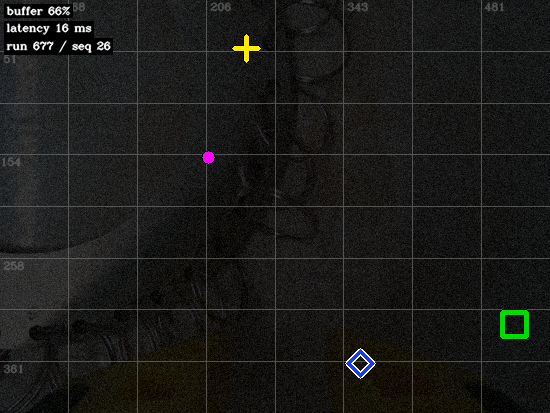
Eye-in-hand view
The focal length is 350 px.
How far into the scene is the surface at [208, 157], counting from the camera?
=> about 0.099 m
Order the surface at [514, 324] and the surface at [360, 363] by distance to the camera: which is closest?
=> the surface at [360, 363]
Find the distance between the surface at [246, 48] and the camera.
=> about 0.097 m
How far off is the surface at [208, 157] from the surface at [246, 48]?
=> about 0.032 m
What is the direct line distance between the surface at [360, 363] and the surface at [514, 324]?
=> about 0.080 m
